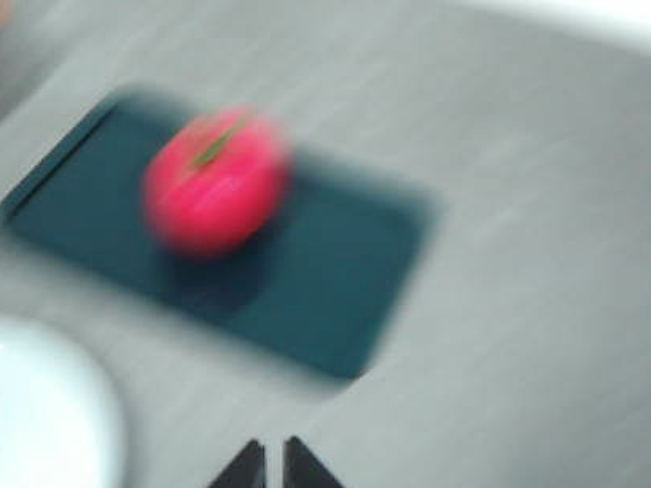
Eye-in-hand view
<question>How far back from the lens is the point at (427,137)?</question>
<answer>563 mm from the camera.</answer>
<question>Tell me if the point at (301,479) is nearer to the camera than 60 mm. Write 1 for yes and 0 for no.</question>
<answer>0</answer>
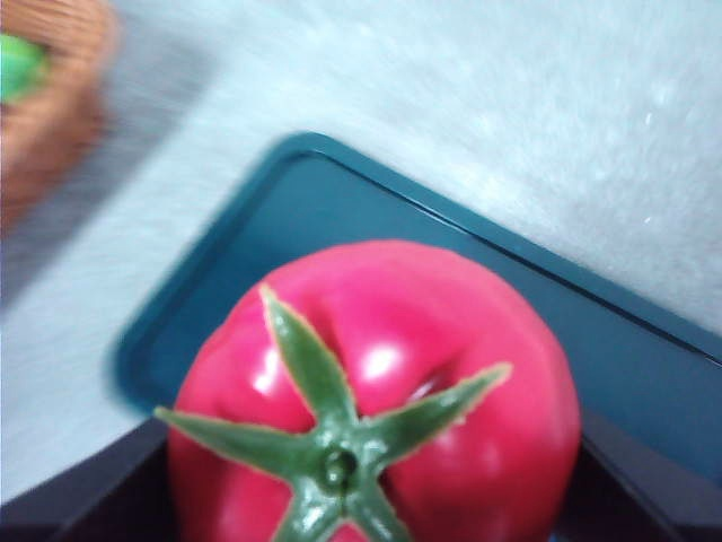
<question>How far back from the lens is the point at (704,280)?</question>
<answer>239 mm from the camera.</answer>
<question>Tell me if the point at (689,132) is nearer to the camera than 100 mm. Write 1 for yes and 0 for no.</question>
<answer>0</answer>
